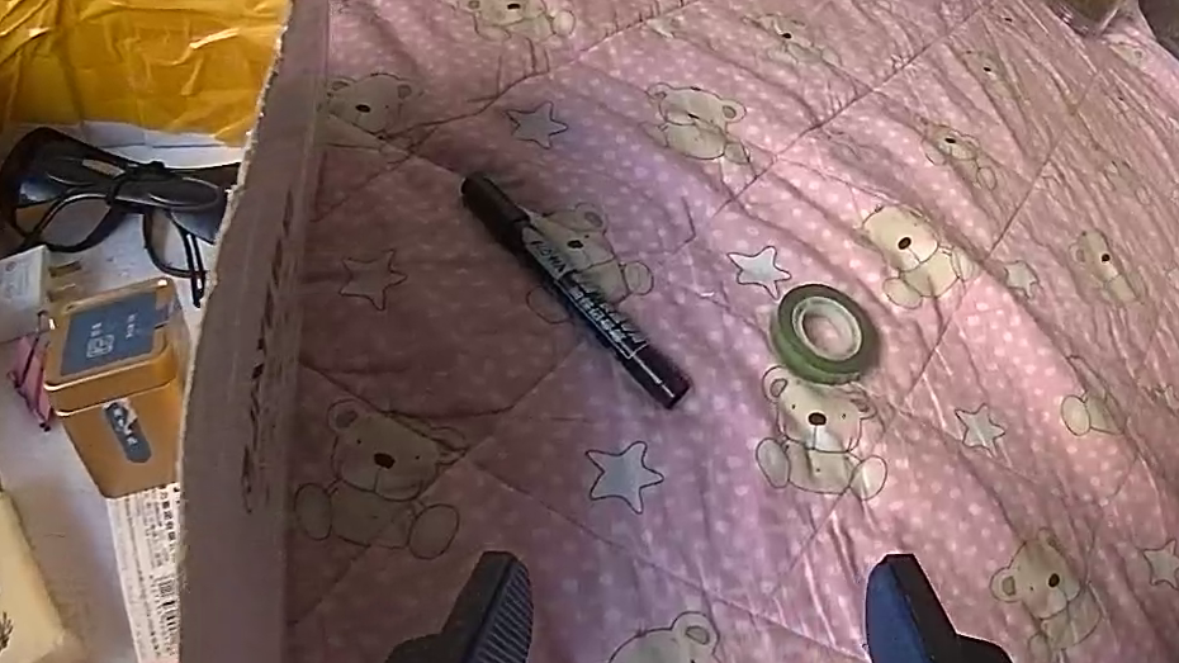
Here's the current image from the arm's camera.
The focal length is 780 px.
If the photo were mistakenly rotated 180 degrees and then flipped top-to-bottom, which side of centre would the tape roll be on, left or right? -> left
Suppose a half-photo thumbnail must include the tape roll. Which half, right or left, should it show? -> right
